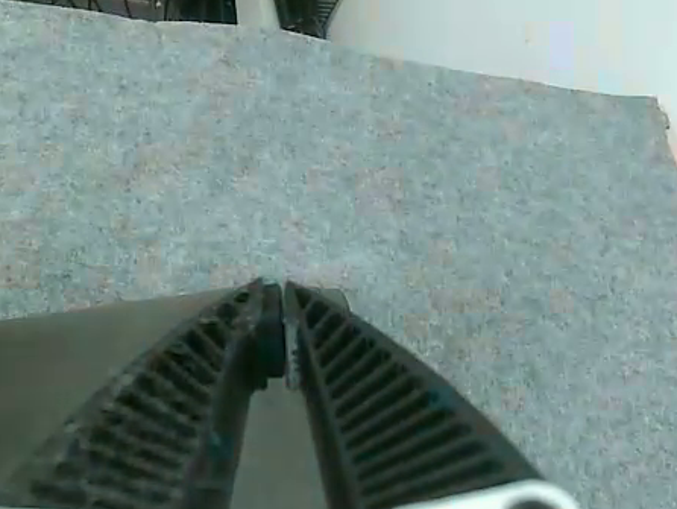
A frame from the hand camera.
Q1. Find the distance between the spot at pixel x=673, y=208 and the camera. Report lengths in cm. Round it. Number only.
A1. 47

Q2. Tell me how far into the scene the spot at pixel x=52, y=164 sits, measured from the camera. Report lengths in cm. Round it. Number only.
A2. 34

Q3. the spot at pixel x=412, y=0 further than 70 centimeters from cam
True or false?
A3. true

